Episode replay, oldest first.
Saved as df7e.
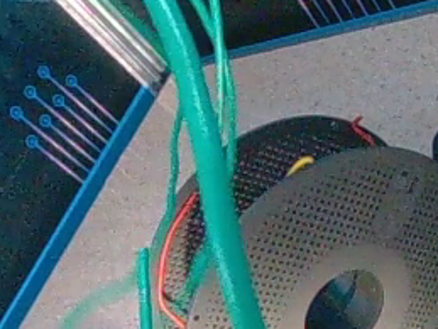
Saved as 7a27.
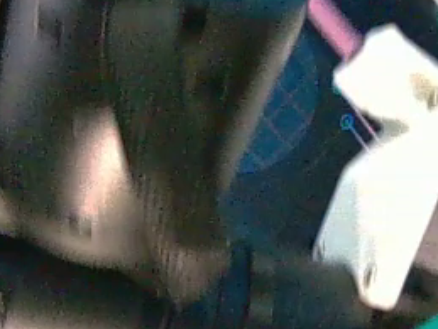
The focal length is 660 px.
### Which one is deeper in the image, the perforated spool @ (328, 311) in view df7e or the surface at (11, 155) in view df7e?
Probably the surface at (11, 155) in view df7e.

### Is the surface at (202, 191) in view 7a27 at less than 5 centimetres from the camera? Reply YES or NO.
NO

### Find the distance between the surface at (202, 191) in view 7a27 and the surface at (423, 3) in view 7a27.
~75 centimetres

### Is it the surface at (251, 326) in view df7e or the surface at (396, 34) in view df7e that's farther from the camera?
Looks like the surface at (396, 34) in view df7e.

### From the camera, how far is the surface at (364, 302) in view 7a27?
Looks like 17 centimetres.

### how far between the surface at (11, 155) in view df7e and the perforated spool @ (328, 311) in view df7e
Close to 62 centimetres.

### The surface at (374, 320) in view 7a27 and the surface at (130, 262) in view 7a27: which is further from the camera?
The surface at (374, 320) in view 7a27 is the farther one.

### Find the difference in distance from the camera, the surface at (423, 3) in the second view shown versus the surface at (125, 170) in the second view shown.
It's 69 centimetres farther away.

